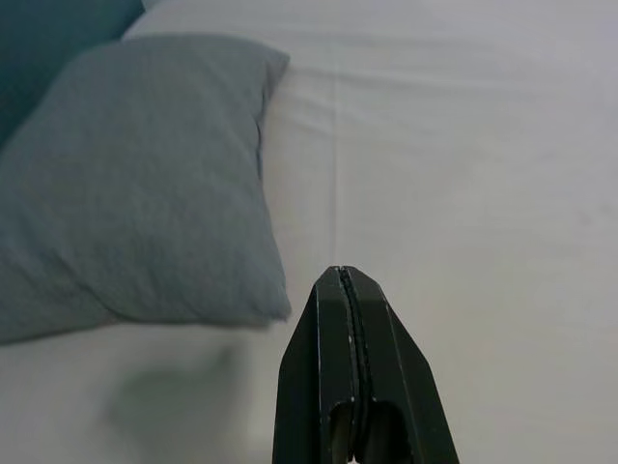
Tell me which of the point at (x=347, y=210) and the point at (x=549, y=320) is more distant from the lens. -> The point at (x=347, y=210).
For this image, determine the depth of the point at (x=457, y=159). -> 36.9 cm.
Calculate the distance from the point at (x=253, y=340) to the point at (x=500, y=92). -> 37.8 cm.
